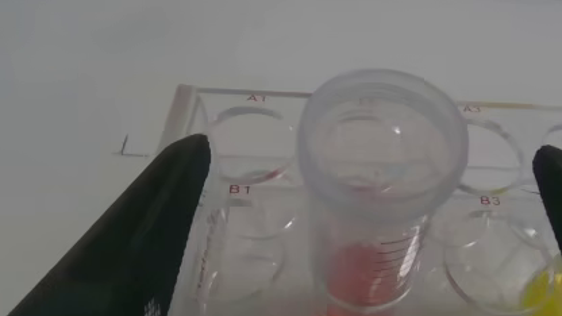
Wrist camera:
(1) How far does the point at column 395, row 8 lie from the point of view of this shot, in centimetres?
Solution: 29.8
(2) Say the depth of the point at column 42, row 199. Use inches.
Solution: 8.9
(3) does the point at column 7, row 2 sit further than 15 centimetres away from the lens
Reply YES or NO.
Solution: YES
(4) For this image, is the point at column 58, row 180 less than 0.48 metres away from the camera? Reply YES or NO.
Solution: YES
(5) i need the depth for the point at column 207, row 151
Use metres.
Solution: 0.122
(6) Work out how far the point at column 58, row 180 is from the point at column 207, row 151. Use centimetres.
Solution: 14.2
